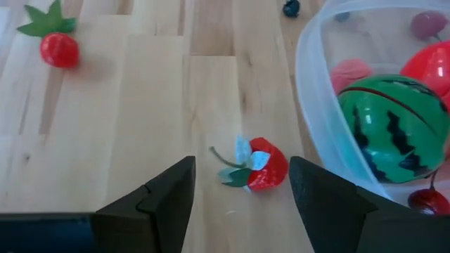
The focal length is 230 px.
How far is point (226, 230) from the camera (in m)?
0.141
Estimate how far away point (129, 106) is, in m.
0.167
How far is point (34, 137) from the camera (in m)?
0.153
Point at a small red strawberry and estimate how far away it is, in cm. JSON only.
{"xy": [266, 167], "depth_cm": 13.3}
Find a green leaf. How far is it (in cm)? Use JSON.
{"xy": [48, 23], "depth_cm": 18.0}
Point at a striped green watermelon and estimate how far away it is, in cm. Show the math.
Pixel: (394, 133)
Endpoints: (376, 75), (426, 175)
Apparent span = √((426 - 376)² + (175 - 75)²) = 112 px
Real span ≈ 5.7 cm
Depth = focal length · real span / apparent span = 230 · 5.7 / 112 = 11.7 cm
